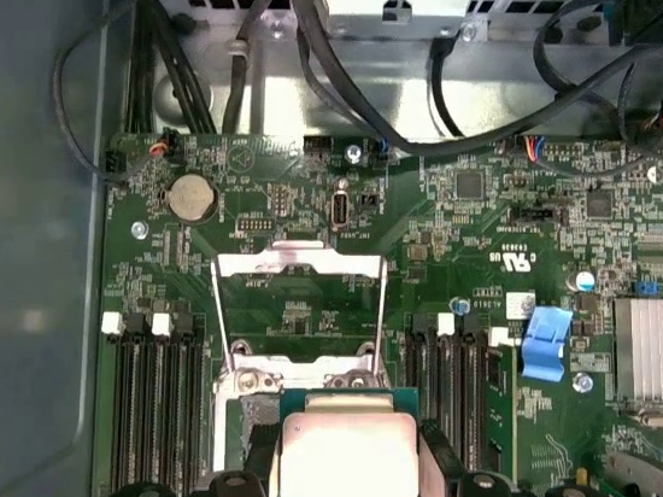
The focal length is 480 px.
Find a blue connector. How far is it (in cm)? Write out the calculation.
Location: (541, 348)
Edge pixels: (539, 378), (550, 308)
Size in the image = √((550 − 539)² + (378 − 308)²) = 71 px
Actual size ≈ 3.0 cm
Distance from the camera = focal length × actual size / size in the image = 480 × 3.0 / 71 = 20.3 cm
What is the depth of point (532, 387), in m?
0.205
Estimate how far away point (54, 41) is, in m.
0.176
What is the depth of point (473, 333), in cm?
19.3
